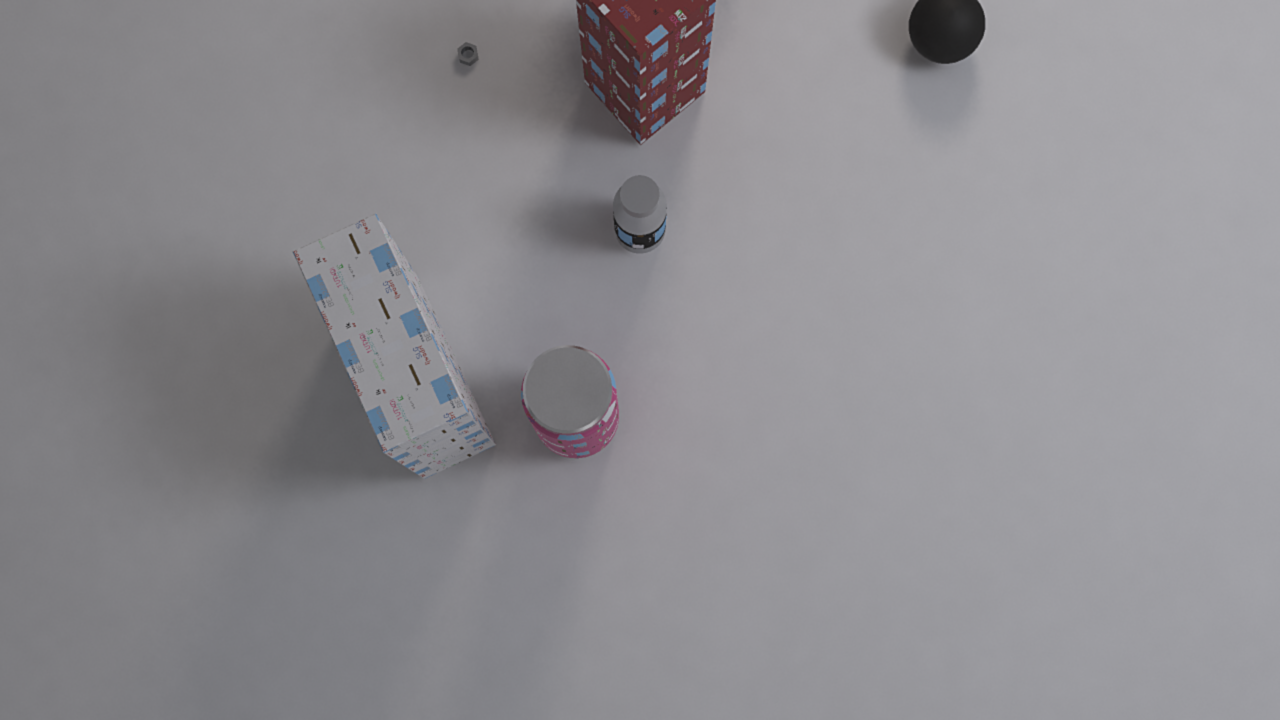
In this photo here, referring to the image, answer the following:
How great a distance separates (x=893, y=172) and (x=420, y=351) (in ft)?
1.474

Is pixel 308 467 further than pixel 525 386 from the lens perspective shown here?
Yes

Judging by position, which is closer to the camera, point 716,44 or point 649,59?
point 649,59

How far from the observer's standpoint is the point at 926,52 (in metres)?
1.217

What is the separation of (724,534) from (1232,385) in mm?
430

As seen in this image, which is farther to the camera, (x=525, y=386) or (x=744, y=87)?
(x=744, y=87)

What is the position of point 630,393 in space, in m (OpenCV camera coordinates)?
(-0.008, 0.027, 1.204)

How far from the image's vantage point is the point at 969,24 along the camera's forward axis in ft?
3.926

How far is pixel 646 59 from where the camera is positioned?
1.060 metres

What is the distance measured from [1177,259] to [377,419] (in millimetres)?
668

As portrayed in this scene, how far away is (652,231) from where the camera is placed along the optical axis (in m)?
1.164

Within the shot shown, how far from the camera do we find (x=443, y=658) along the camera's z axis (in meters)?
1.169

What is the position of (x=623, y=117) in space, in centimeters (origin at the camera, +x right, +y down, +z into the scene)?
(-1.4, -19.9, 121.9)

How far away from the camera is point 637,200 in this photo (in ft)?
3.698

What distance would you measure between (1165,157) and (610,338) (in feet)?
1.594

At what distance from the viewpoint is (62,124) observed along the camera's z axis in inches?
49.00

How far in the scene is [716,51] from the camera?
1.254m
